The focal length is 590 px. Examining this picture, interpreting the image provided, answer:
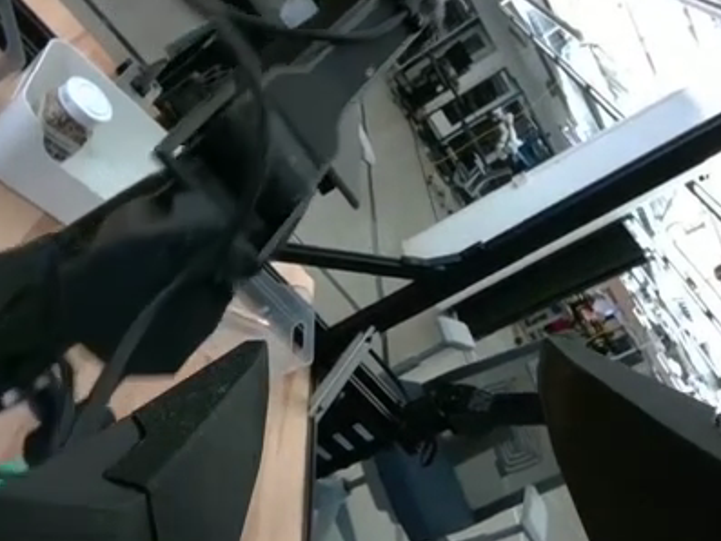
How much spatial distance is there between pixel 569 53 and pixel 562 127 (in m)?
0.59

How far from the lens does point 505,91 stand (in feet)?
15.86

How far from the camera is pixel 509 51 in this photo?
4.76 meters

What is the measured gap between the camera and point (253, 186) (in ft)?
0.94

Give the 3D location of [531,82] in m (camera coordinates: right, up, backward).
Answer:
(1.393, 1.539, -4.791)

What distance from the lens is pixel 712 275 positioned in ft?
14.01

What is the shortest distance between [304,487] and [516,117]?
463.8cm

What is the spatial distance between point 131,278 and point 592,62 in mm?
5133

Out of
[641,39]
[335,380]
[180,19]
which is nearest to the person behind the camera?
[335,380]

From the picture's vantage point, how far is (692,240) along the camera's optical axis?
441.7cm

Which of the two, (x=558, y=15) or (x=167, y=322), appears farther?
(x=558, y=15)

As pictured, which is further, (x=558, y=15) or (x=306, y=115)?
(x=558, y=15)

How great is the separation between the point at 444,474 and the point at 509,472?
8.83 inches

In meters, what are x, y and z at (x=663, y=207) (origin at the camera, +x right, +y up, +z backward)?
(2.352, 0.488, -4.566)

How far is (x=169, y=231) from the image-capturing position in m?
0.24

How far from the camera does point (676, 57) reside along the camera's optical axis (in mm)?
4255

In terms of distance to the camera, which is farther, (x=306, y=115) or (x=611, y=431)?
(x=306, y=115)

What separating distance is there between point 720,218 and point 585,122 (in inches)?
49.03

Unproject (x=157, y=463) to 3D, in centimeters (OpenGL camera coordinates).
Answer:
(-2.2, -2.1, -6.3)

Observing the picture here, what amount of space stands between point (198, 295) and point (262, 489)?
1.417 ft

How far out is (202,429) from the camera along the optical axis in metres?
0.07

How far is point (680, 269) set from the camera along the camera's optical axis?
14.496 ft

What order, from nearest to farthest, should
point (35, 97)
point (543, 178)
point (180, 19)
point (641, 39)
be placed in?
point (35, 97), point (180, 19), point (543, 178), point (641, 39)
